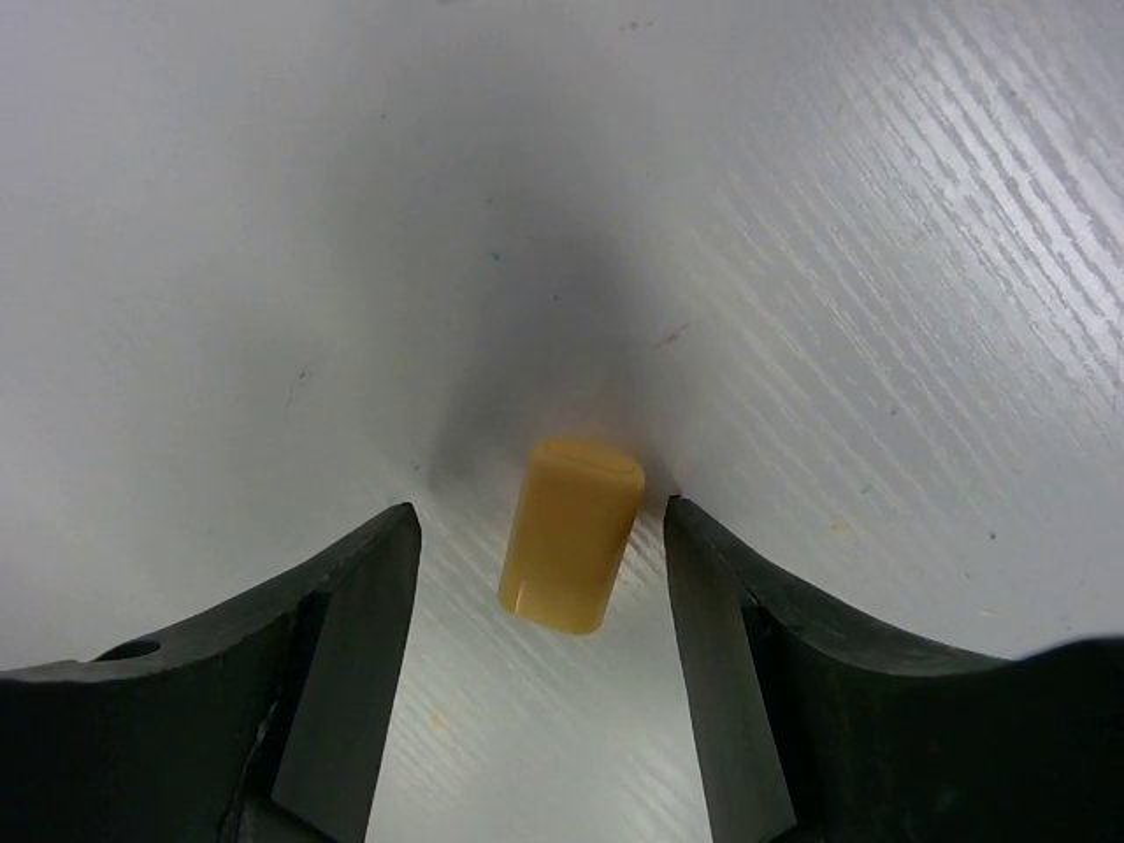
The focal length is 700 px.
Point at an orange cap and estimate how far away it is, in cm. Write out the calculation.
Location: (571, 533)
Endpoints: (546, 626), (597, 440)
Apparent size = sqrt((597 - 546)^2 + (626 - 440)^2) = 193 px
Real size ≈ 4.1 cm
Depth = focal length * real size / apparent size = 700 * 4.1 / 193 = 14.9 cm
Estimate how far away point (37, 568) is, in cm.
18.9
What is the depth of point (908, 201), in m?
0.121
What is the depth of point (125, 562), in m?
0.183
